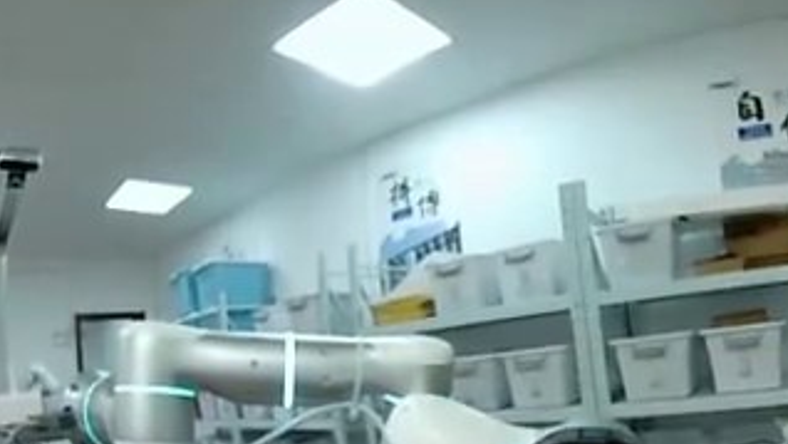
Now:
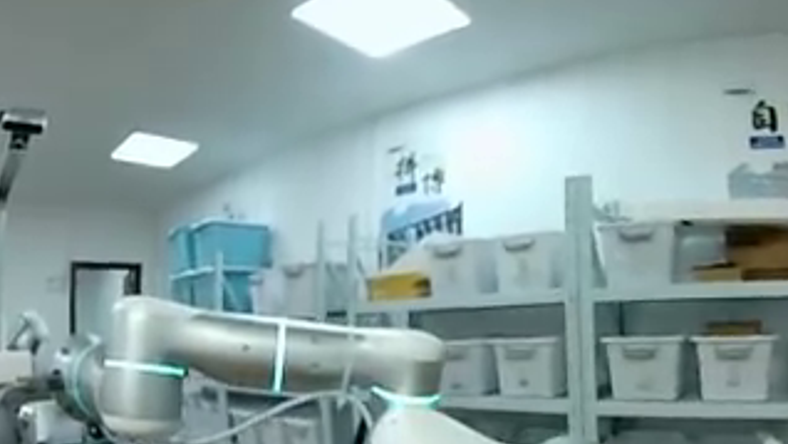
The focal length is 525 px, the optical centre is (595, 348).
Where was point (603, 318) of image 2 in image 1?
[610, 321]
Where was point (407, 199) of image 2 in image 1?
[404, 224]
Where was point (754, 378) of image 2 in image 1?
[766, 365]
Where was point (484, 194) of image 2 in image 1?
[480, 212]
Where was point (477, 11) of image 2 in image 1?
[457, 30]
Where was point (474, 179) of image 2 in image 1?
[469, 198]
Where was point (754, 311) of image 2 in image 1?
[759, 299]
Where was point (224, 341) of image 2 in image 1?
[232, 358]
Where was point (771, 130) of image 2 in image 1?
[758, 119]
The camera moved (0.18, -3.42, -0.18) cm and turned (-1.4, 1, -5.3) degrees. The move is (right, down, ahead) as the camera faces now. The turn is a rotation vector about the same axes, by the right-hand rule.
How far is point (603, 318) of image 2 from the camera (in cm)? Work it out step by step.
Match in image 1: (610, 321)
Lens distortion: small
Without the rotation = (610, 321) rotated by (1.4, -1, 5.3) degrees = (604, 309)
Disparity in y = 309 - 318 = -9 px, too small to triangulate
Depth by eye ≈ 205.1 cm
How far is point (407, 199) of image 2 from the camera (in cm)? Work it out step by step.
Match in image 1: (404, 224)
Lens distortion: too large to triangulate
Depth by eye ≈ 280.9 cm
